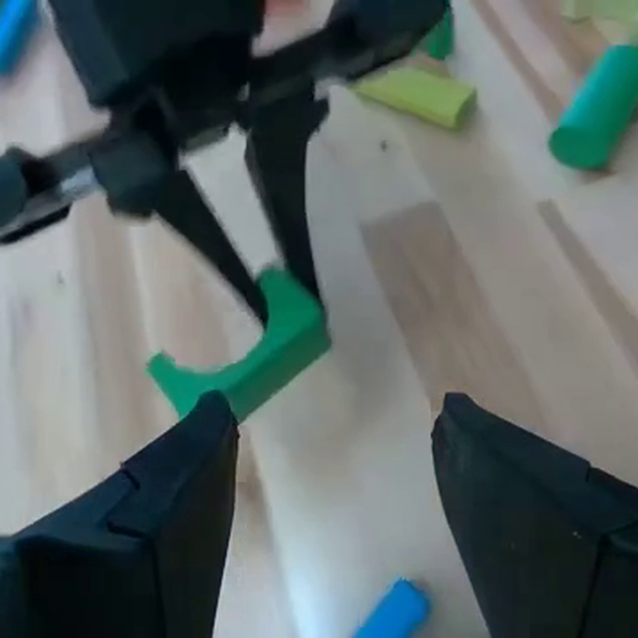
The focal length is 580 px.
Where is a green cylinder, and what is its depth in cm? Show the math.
Position in the image: (596, 121)
Edges: (577, 90), (629, 121)
Size in pixels = sqrt((629 - 577)^2 + (121 - 90)^2) = 61 px
Physical size: about 3.0 cm
Distance = focal length * physical size / size in pixels = 580 * 3.0 / 61 = 28.5 cm
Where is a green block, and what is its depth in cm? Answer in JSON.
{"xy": [248, 380], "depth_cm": 20.0}
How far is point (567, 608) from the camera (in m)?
0.06
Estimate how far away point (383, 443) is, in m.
0.27
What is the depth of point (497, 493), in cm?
8.0
